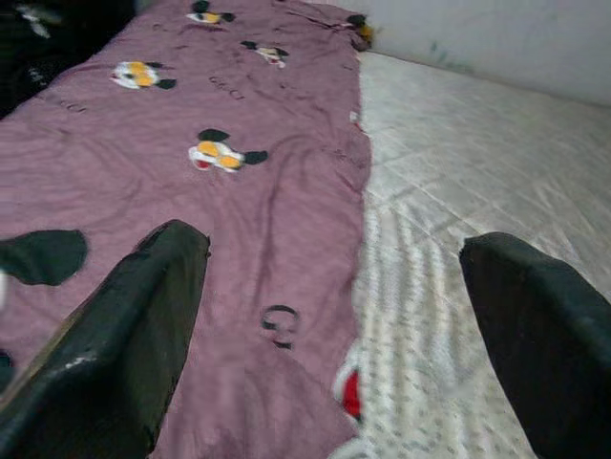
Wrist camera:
Find the distance between pixel [295, 51] and the camera.
Answer: 1.045 metres
Can you tell me which is farther away, the mattress seen at [458, 190] or pixel [498, 435]?
Answer: the mattress seen at [458, 190]
I want to know how far pixel [413, 405] is from the camera.
Answer: 0.425 metres
Estimate how far from the lens pixel [551, 319] is.
Answer: 0.066 metres
pixel [235, 70] vs pixel [496, 347], which is further away
Answer: pixel [235, 70]
Camera distance of pixel [403, 392]?
Answer: 0.433 metres
